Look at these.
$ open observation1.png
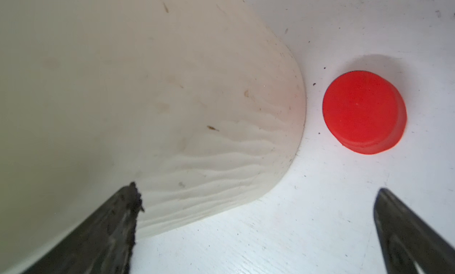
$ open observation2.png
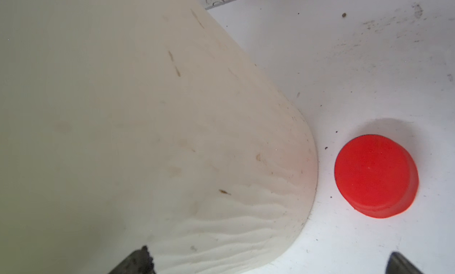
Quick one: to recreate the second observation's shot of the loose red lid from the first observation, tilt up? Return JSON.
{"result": "yes"}
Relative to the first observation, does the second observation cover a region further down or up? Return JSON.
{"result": "up"}
